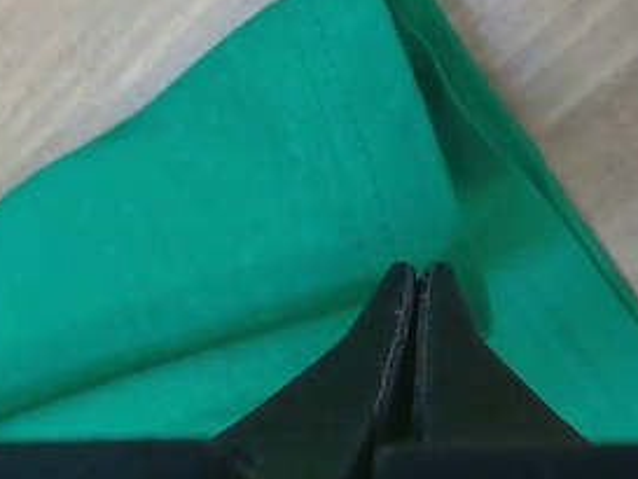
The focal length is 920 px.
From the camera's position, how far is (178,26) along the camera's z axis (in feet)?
0.675

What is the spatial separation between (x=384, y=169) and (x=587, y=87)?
0.147 ft

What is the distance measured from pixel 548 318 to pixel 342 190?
5.1 cm

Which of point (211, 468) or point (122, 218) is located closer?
point (211, 468)

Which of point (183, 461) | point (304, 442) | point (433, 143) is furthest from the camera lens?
point (433, 143)

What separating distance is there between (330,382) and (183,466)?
6.3 centimetres

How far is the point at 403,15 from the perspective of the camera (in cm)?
18.1

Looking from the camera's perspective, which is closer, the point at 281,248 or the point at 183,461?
the point at 183,461

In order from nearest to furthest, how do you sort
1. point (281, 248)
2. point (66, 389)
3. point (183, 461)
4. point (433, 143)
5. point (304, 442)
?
point (183, 461) → point (304, 442) → point (433, 143) → point (281, 248) → point (66, 389)

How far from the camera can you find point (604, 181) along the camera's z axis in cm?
18.5

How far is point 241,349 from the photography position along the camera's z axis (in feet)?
0.710

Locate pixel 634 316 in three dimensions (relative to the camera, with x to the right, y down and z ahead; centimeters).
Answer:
(6.7, 1.7, 18.9)

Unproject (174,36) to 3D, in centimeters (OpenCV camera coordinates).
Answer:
(-3.2, -4.5, 20.7)

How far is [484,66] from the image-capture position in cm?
18.5

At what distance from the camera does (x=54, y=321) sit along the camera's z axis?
0.229 metres

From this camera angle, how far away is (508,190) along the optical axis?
0.185m

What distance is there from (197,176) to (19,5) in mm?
59

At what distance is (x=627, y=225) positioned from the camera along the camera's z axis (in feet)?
0.610

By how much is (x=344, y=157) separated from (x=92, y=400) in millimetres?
93

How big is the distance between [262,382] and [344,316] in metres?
0.027

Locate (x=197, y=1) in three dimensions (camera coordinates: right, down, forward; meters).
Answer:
(-0.026, -0.052, 0.202)

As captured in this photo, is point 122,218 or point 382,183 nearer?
point 382,183

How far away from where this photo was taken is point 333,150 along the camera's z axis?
19.1 centimetres
